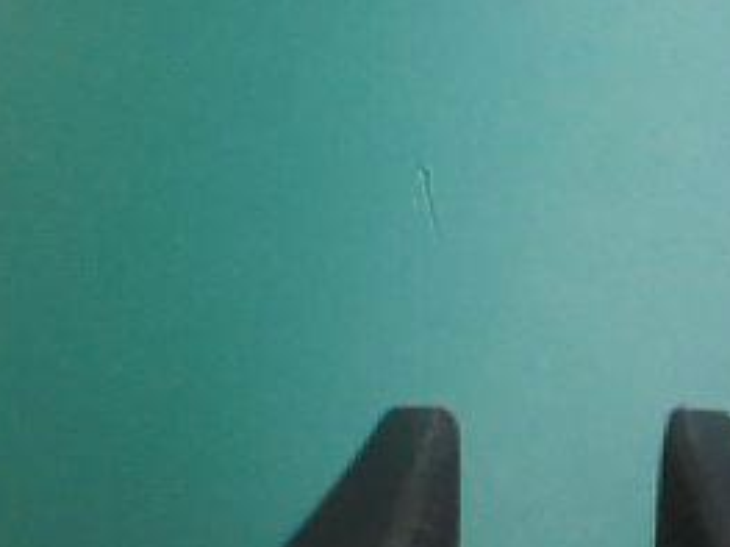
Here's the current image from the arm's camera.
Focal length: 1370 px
Is point (481, 270) more distant from the camera than 0.8 meters? Write 1 for yes and 0 for no.
0

Is point (437, 65) more distant from the camera than 0.2 meters? Write 1 for yes and 0 for no.
1

Is point (464, 437) more distant from the camera than 0.6 meters? Write 1 for yes and 0 for no.
0

Is point (378, 334) more distant from the camera than 0.67 meters? Write 1 for yes and 0 for no.
0

Is point (598, 195) more distant from the camera than 0.2 meters? Write 1 for yes and 0 for no.
1

Is point (265, 9) more distant from the camera than 0.8 meters? Write 1 for yes and 0 for no.
0

Quick one: depth of point (700, 148)? I need it in metres. A rough figure will do. Leave out the unit.
0.34

Work out how far point (481, 270) is from point (437, 65). I need it in metres. A rough figure will do. Leave out the unit.
0.06

